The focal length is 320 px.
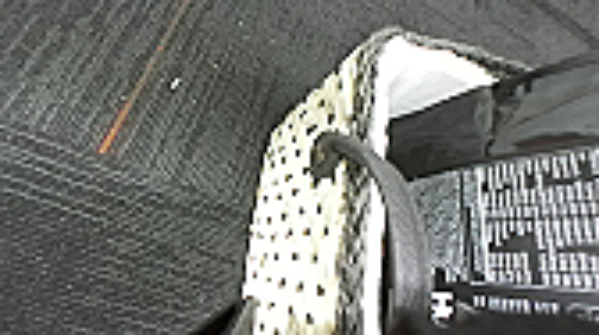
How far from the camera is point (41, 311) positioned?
23.2 cm

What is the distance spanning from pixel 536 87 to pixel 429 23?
0.356 m

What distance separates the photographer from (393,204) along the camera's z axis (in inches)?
4.52

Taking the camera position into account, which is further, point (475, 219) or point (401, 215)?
point (475, 219)

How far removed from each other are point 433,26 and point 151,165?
1.504 ft

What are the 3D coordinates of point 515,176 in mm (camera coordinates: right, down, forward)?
(124, 0, 180)

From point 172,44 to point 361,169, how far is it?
0.258 meters

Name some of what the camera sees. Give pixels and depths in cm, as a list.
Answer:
- dark grey carpet floor (90, 222): 25.8 cm
- basket (304, 240): 20.2 cm

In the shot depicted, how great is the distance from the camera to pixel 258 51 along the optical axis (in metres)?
0.358

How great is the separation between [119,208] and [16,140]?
0.306 feet

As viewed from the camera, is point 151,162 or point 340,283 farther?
point 151,162

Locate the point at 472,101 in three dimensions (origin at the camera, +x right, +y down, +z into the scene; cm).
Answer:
(12.3, -5.2, 22.2)

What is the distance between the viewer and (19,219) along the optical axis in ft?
0.790

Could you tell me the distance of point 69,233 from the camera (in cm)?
25.0

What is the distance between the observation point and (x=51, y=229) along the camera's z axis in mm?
247

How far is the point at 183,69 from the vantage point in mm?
319

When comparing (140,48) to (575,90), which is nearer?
(575,90)

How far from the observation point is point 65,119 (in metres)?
0.268
